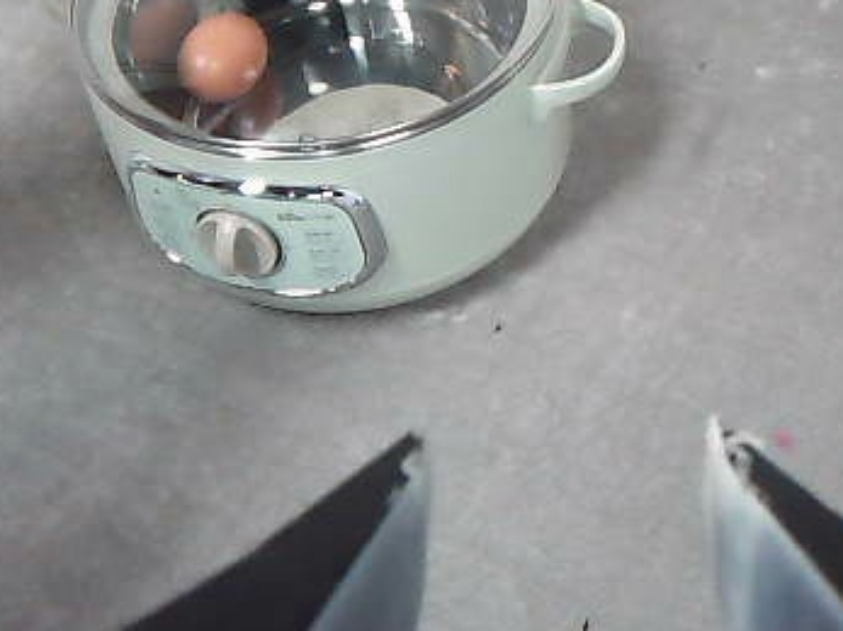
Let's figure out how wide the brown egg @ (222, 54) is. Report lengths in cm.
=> Best guess: 4.6 centimetres.
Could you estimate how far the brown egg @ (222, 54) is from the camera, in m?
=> The camera is 0.585 metres from the brown egg @ (222, 54).
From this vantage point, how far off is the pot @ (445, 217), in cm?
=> About 52.2 centimetres.
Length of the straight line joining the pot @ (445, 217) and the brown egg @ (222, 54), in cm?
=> Around 16.7 centimetres, point to point.
